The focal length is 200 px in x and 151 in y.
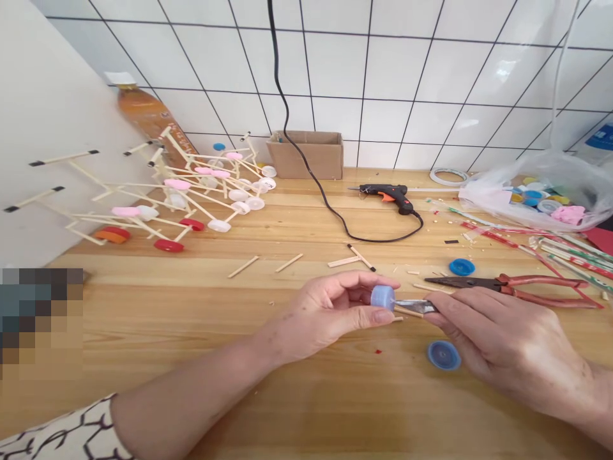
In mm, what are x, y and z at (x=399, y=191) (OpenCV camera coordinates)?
(186, -104, 371)

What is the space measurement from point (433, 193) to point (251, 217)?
14.94 inches

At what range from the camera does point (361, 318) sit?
0.507 feet

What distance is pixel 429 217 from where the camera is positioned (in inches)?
13.17

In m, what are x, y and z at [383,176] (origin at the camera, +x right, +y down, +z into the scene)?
(0.189, -0.177, 0.466)

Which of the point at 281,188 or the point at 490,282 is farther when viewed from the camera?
the point at 281,188

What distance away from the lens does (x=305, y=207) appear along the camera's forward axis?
39.7cm

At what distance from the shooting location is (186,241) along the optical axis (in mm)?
377

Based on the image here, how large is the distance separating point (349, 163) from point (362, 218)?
249mm

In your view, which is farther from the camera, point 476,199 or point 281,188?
point 281,188

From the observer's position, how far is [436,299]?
0.496 ft

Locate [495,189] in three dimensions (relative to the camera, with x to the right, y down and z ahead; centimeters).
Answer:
(37.8, -11.0, 32.7)

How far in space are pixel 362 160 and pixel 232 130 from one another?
30.3 centimetres

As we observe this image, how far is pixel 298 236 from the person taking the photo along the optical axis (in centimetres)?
34.4

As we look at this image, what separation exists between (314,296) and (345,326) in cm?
3.9

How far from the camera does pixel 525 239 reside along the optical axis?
0.887 ft

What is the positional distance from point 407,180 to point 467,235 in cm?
22.8

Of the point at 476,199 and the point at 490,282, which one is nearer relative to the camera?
the point at 490,282

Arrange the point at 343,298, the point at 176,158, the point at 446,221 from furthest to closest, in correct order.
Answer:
the point at 176,158
the point at 446,221
the point at 343,298

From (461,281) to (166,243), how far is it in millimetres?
416

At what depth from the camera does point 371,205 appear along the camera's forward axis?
0.386 metres

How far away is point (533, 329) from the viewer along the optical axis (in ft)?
0.322

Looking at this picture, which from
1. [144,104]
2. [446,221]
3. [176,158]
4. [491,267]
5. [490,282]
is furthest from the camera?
[176,158]
